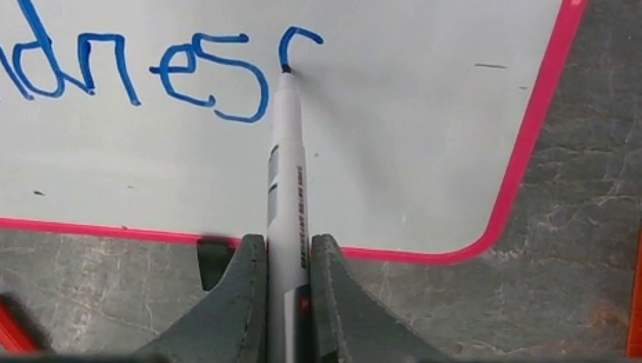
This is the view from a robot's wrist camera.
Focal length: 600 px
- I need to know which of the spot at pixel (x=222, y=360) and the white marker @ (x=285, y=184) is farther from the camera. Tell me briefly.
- The white marker @ (x=285, y=184), it's more distant.
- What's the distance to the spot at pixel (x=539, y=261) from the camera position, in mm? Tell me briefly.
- I'd estimate 286 mm.
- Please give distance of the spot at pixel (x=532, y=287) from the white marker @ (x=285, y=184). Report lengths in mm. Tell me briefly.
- Around 181 mm, point to point.
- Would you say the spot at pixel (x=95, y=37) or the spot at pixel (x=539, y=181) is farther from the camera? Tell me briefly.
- Looks like the spot at pixel (x=539, y=181).
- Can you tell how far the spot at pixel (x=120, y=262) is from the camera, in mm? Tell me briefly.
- Somewhere near 286 mm.
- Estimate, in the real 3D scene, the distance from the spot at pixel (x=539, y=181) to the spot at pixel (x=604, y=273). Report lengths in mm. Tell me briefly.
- About 54 mm apart.
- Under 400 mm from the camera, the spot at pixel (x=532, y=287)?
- Yes
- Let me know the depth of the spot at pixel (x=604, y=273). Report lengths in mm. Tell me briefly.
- Looks like 286 mm.
